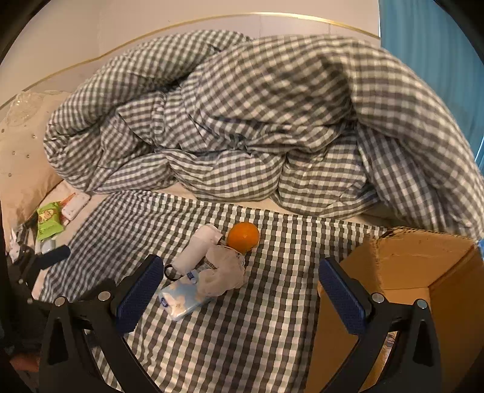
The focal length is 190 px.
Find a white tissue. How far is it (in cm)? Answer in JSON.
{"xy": [214, 283], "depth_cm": 23.8}
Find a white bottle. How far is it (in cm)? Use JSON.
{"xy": [207, 235], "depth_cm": 30.5}
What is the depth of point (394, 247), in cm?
16.0
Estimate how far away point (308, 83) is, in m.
0.211
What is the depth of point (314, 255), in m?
0.300
